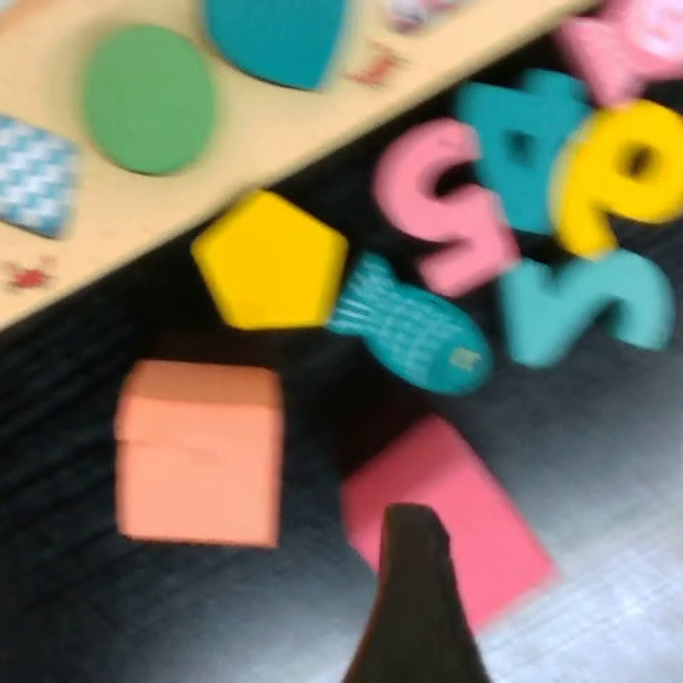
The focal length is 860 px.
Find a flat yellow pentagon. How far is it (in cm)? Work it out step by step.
Pixel: (271, 261)
Edge pixels: (206, 230), (331, 308)
Size in pixels = sqrt((331 - 206)^2 + (308 - 230)^2) = 147 px
Actual size: about 3.9 cm
Depth = focal length * actual size / size in pixels = 860 * 3.9 / 147 = 22.8 cm
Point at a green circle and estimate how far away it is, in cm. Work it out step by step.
Pixel: (148, 101)
Edge pixels: (81, 99), (216, 99)
Size in pixels = 216 - 81 = 135 px
Actual size: about 3.4 cm
Depth = focal length * actual size / size in pixels = 860 * 3.4 / 135 = 21.7 cm
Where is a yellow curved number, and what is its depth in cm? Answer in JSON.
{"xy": [628, 162], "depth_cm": 22.7}
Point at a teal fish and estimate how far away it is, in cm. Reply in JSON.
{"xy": [411, 332], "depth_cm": 23.1}
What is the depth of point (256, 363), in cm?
23.7
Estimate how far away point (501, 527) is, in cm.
21.2
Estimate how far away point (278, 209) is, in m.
0.217
